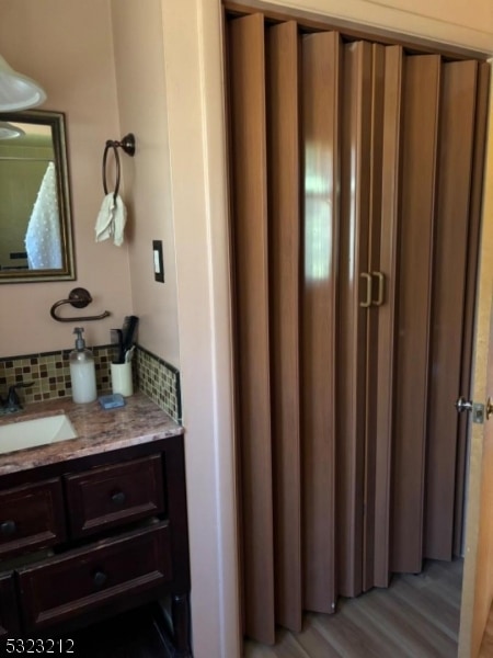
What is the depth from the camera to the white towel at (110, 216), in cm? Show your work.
Edges: (112, 192), (105, 240)
Physical span across the line of sight ≈ 16.4 cm
Span in pixels = √((112 - 105)² + (240 - 192)²) = 49 px
Focal length ≈ 480 px
Depth = focal length × physical span / span in pixels = 480 × 16.4 / 49 = 160.7 cm
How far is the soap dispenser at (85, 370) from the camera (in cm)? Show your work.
Edges: (78, 327), (85, 403)
Physical span across the line of sight ≈ 26.6 cm
Span in pixels = √((85 - 78)² + (403 - 327)²) = 76 px
Depth = focal length × physical span / span in pixels = 480 × 26.6 / 76 = 168.0 cm
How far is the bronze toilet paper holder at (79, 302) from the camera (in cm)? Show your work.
Edges: (51, 317), (110, 312)
Physical span across the line of sight ≈ 21.1 cm
Span in pixels = √((110 - 51)² + (317 - 312)²) = 59 px
Depth = focal length × physical span / span in pixels = 480 × 21.1 / 59 = 171.7 cm
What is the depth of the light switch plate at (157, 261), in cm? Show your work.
Edges: (157, 239), (159, 282)
Physical span across the line of sight ≈ 13.3 cm
Span in pixels = √((159 - 157)² + (282 - 239)²) = 43 px
Depth = focal length × physical span / span in pixels = 480 × 13.3 / 43 = 148.5 cm
